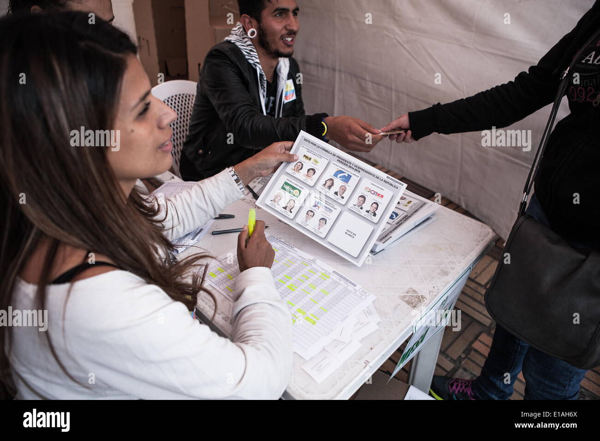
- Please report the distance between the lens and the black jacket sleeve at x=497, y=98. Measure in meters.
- 1.50 m
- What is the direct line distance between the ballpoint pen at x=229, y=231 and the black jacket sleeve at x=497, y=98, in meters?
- 0.85 m
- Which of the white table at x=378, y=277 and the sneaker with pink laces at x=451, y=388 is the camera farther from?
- the sneaker with pink laces
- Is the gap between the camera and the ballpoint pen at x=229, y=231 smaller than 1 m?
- no
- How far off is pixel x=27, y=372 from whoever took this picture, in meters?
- 0.92 m
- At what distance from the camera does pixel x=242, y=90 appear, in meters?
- 1.76 m
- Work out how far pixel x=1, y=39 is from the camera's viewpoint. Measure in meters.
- 0.86 m
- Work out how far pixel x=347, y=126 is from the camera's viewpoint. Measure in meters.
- 1.56 m
